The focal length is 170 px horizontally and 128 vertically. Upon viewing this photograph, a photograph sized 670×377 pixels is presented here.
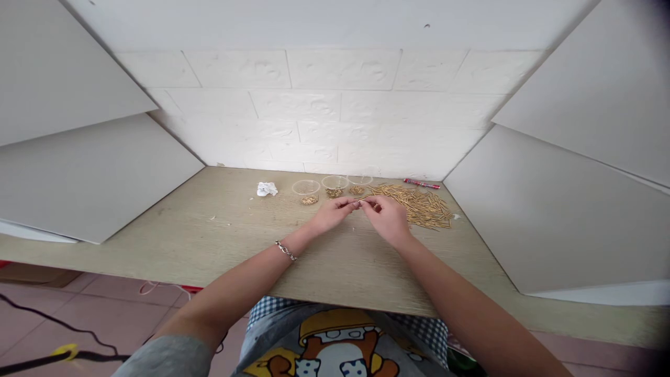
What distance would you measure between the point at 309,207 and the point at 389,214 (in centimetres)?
20.8

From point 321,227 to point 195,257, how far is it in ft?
0.849

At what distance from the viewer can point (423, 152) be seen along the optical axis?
0.440 metres

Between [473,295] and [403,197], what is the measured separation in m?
0.278

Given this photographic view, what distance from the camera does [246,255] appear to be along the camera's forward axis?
31.9 cm

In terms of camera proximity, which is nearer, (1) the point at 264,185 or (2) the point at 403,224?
(2) the point at 403,224

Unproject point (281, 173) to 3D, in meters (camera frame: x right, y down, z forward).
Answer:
(-0.153, -0.070, 0.543)

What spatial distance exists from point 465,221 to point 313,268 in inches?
14.47

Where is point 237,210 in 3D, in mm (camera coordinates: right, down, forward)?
(-227, 68, 415)

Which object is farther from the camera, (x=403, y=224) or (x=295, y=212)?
(x=295, y=212)

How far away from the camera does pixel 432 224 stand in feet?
1.233

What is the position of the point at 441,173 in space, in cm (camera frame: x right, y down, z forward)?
(33.9, -6.5, 49.9)

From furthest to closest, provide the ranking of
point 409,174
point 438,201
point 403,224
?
point 409,174
point 438,201
point 403,224

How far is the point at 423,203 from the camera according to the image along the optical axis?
43.2 cm

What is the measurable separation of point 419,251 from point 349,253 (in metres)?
0.123

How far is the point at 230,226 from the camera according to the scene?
37.5 cm

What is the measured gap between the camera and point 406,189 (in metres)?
0.484

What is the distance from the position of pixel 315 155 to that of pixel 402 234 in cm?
35.5

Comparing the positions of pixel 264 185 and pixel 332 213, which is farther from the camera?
pixel 264 185

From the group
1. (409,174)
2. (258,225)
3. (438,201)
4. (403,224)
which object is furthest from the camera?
(409,174)

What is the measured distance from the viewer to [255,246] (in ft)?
1.093

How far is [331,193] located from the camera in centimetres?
43.0

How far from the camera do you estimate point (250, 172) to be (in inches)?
21.85
